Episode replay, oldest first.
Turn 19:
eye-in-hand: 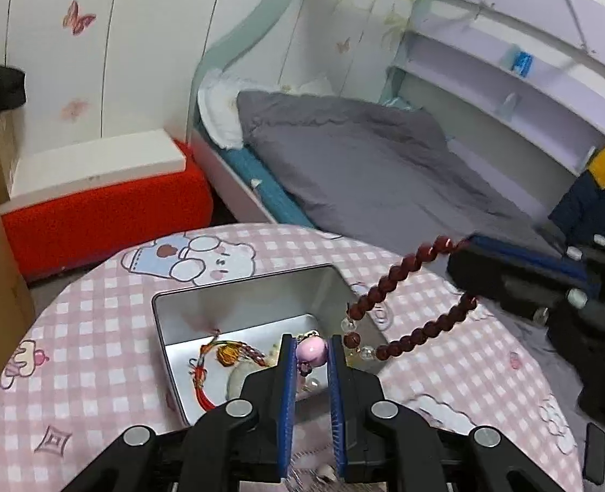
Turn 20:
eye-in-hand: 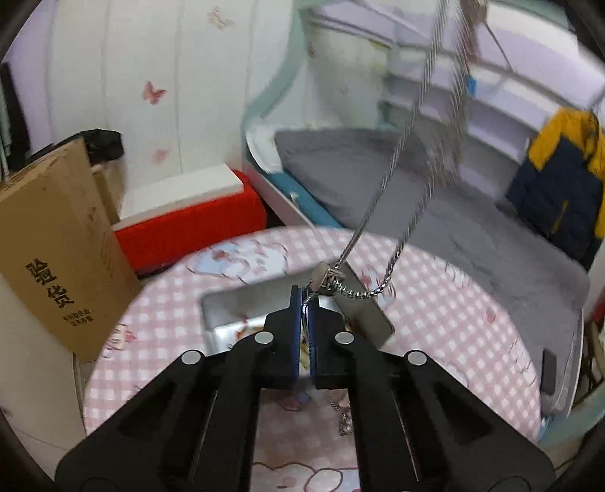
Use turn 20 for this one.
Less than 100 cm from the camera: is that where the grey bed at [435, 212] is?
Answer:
yes
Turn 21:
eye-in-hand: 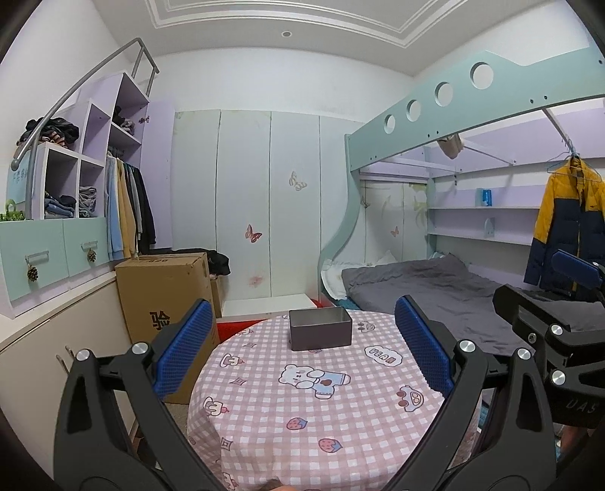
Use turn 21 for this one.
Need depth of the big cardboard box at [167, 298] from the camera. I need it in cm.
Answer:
The scene depth at the big cardboard box at [167, 298] is 88.9 cm.
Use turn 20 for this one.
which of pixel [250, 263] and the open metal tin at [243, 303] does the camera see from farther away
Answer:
Seen from the camera, of pixel [250, 263] and the open metal tin at [243, 303] the further one is pixel [250, 263].
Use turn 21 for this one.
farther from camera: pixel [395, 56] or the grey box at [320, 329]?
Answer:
Given pixel [395, 56] and the grey box at [320, 329], the farther one from the lens is pixel [395, 56].
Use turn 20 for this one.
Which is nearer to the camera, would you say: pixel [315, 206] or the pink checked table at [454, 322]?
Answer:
Between pixel [315, 206] and the pink checked table at [454, 322], the one closer to the camera is the pink checked table at [454, 322].
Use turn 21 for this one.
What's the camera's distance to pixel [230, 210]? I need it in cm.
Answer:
The photo places pixel [230, 210] at a depth of 161.9 cm.
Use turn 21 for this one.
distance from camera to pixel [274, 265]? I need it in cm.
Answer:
The range from the camera to pixel [274, 265] is 173.3 cm.
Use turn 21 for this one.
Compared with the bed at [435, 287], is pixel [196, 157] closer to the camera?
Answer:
no
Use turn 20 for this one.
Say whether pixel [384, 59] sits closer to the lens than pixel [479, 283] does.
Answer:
no
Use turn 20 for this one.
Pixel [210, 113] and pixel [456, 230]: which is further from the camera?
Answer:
Between pixel [210, 113] and pixel [456, 230], the more distant from the lens is pixel [210, 113].
